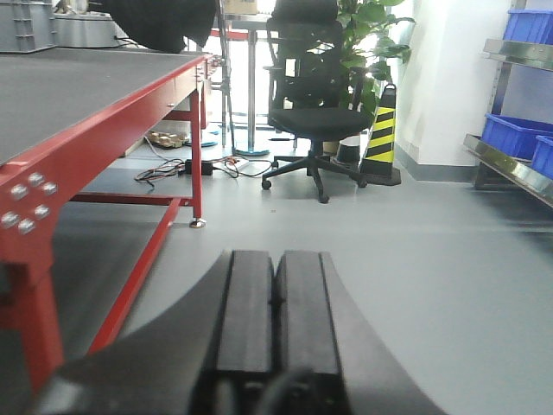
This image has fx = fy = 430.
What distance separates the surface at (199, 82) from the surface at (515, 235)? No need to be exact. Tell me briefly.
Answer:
About 6 feet, straight-line.
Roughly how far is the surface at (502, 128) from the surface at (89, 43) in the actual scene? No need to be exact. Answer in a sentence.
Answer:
It comes to 7 feet.
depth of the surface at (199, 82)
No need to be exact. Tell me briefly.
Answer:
Around 6 feet.
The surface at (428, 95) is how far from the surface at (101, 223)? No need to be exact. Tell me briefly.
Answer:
Just about 7 feet.
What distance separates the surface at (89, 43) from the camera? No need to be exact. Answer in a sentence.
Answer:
The surface at (89, 43) sits about 7 feet away.
